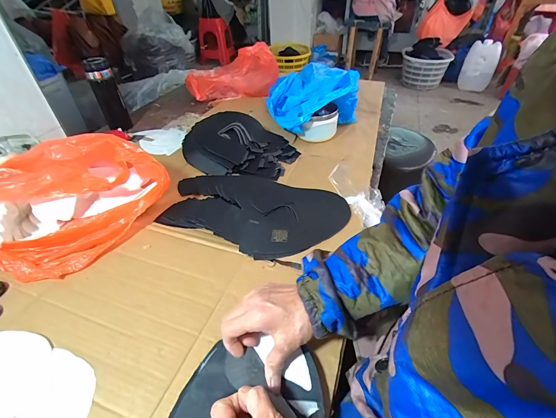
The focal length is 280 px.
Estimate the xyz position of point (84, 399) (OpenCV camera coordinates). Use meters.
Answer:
(-0.228, 0.224, 0.332)

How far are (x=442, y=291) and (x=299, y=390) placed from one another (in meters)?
0.270

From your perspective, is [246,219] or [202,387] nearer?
[202,387]

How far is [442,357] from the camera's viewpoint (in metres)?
0.121

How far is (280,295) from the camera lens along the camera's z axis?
1.147 ft

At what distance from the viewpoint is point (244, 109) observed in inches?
44.03

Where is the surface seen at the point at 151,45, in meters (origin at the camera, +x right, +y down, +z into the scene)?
(-1.019, -1.315, 2.268)

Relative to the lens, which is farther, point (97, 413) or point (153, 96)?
point (153, 96)

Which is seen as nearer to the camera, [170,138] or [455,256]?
[455,256]

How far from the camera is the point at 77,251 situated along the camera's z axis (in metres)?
0.497

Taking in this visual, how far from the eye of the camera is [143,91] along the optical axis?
53.11 inches

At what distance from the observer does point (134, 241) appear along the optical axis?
1.711ft

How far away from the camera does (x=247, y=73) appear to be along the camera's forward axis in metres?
0.950

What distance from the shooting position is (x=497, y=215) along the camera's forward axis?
5.41 inches

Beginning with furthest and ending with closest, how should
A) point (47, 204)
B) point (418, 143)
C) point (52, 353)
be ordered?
point (418, 143) → point (47, 204) → point (52, 353)

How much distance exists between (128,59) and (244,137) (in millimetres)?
2152

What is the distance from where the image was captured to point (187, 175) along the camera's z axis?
68.7 cm

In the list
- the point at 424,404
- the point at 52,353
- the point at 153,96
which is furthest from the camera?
the point at 153,96

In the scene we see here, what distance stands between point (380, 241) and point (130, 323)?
0.365m

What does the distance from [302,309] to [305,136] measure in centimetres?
57.1

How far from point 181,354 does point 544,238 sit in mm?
391

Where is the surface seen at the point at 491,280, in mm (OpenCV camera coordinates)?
(81, 27, 107)

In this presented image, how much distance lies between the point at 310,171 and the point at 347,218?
0.646ft
